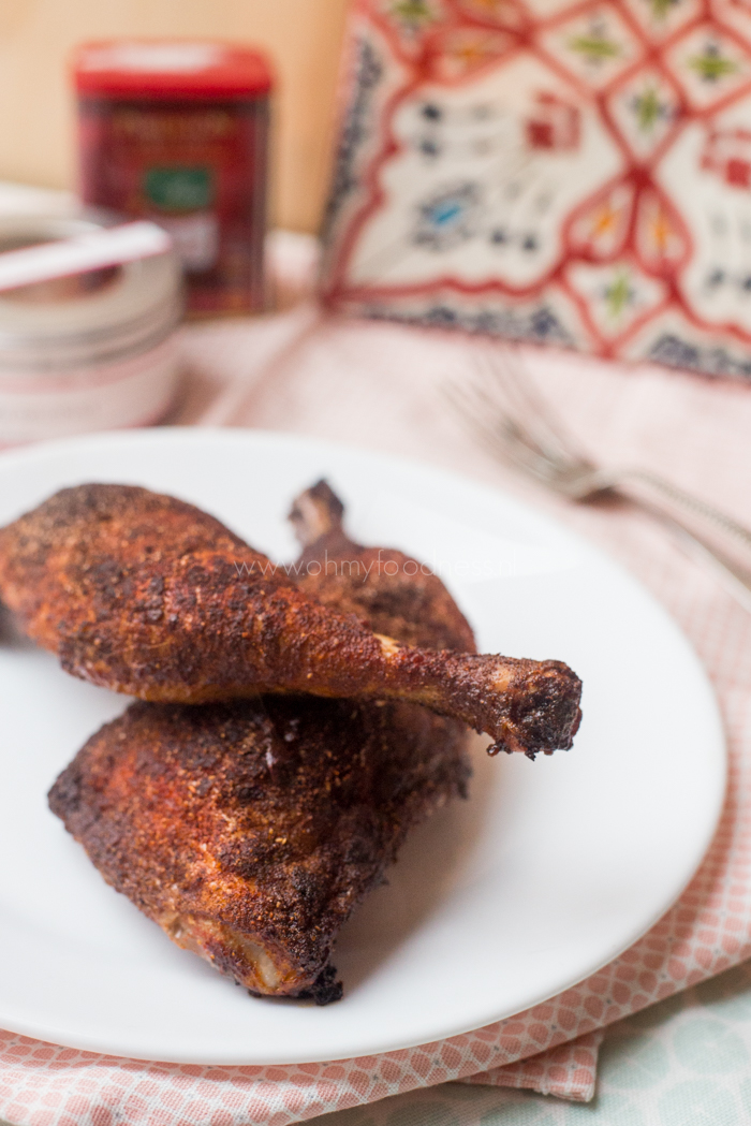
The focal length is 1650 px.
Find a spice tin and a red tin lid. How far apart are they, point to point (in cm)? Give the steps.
Spice tin: at (183, 156), depth ≈ 52.3 cm
Red tin lid: at (172, 69), depth ≈ 51.1 cm
Gap across the image ≈ 2.4 cm
Depth gap = 52.3 − 51.1 = 1.2 cm
Distance = √(gap across the image² + depth gap²) = √(2.4² + 1.2²) = 2.7 cm
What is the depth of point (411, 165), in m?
0.542
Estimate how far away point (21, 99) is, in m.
0.614
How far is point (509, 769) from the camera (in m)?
0.384
